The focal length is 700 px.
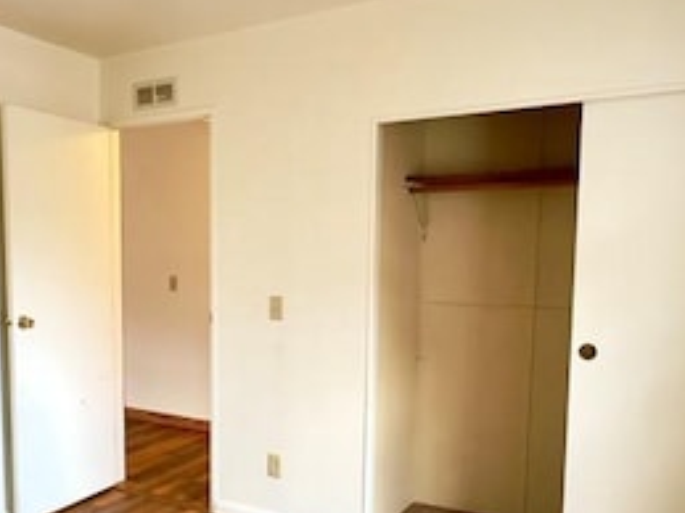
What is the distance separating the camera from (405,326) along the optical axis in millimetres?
3451

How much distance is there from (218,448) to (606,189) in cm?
206

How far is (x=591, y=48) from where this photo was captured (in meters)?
2.66

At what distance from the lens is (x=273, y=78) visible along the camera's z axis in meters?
3.20

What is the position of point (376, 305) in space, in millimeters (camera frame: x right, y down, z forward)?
(125, 226, 3045)

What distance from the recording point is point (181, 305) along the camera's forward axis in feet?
17.5

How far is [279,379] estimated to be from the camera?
3.20 m

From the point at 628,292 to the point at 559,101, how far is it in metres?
0.72

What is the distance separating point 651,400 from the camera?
2.57 m

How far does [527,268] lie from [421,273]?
19.9 inches

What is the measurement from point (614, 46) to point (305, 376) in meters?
1.73

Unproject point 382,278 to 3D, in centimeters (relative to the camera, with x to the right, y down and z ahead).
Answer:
(15, 11, 310)

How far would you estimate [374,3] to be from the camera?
3014 mm

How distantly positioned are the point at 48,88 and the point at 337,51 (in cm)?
143

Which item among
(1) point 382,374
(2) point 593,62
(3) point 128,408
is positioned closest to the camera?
(2) point 593,62

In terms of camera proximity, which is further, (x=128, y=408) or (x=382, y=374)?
(x=128, y=408)

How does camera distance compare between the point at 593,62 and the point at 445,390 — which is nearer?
the point at 593,62

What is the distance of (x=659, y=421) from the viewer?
8.40 ft

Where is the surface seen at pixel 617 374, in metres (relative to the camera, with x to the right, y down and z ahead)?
(0.95, 0.44, 2.62)

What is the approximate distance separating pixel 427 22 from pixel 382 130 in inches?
17.4

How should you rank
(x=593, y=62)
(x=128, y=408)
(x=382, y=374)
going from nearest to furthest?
(x=593, y=62)
(x=382, y=374)
(x=128, y=408)

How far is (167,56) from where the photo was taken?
11.3 feet
